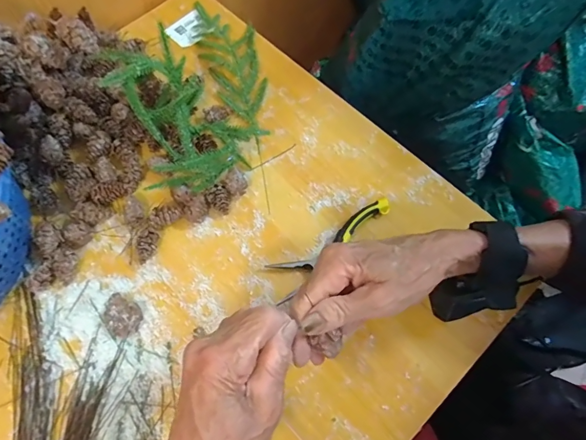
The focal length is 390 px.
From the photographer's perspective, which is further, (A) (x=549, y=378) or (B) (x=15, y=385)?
(A) (x=549, y=378)

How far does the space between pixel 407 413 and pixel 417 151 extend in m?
0.457

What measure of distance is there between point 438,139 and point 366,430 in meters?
0.493

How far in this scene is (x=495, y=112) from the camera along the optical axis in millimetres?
667

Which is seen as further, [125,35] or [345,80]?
[345,80]

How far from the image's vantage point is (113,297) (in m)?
0.390

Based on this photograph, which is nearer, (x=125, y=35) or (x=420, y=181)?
(x=420, y=181)

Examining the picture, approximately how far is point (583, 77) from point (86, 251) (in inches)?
32.27

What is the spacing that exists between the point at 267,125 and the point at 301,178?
0.276 feet

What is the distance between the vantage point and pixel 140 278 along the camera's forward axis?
40.4 centimetres

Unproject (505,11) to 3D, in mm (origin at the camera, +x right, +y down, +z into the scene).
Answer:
(258, -254, 477)

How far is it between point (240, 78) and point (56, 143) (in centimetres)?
22.4

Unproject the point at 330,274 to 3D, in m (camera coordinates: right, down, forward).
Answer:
(0.026, 0.038, 0.276)

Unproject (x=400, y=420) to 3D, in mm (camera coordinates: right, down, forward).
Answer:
(96, 180, 352)

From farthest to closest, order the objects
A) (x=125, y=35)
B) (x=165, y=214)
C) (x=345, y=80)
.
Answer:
(x=345, y=80), (x=125, y=35), (x=165, y=214)

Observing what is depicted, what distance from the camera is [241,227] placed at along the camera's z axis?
425 mm

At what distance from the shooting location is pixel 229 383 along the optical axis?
221mm

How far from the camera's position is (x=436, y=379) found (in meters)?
0.363

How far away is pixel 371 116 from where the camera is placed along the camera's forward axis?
681 millimetres

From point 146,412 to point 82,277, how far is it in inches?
6.01

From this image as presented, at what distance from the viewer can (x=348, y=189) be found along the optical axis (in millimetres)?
439

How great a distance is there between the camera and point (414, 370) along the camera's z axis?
1.204 feet

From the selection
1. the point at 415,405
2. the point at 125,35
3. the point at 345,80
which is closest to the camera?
the point at 415,405
